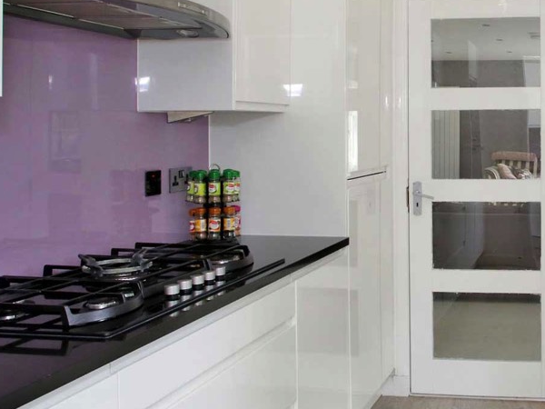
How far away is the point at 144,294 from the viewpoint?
231 cm

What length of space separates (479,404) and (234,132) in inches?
71.1

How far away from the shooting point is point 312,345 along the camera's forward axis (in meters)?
3.26

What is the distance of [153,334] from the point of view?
201cm

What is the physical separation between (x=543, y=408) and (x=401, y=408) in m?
0.67

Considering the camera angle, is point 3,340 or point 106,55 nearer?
point 3,340

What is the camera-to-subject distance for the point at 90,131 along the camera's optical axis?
2.95 m

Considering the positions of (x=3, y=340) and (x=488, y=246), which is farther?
(x=488, y=246)

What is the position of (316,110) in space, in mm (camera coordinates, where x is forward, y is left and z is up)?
(3773, -173, 367)

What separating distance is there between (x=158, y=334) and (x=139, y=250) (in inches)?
40.8

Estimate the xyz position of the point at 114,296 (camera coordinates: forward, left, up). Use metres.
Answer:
(2.17, 0.35, -0.20)

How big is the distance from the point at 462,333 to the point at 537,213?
69 cm

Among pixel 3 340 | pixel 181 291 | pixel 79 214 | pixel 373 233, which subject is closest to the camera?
pixel 3 340

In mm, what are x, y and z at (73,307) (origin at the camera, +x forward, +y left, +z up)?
(2174, 438, -228)

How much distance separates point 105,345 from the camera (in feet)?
6.10

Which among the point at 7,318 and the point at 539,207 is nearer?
the point at 7,318

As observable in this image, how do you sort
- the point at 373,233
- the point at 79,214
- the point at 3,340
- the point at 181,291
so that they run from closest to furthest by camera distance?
the point at 3,340, the point at 181,291, the point at 79,214, the point at 373,233

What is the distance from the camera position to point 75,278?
2503 millimetres

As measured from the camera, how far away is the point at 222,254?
9.58 feet

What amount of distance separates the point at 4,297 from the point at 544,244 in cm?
291

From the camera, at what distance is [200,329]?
2302mm

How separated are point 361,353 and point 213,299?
69.2 inches

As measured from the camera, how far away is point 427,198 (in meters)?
4.64
